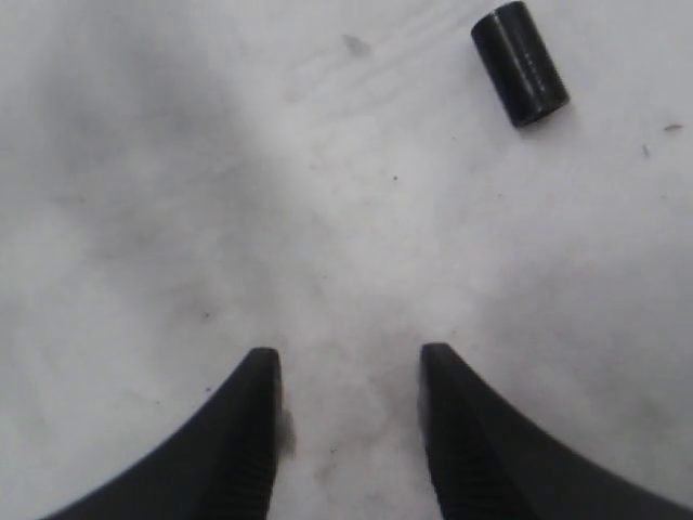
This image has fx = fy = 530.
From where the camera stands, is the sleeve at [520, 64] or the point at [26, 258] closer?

It's the sleeve at [520, 64].

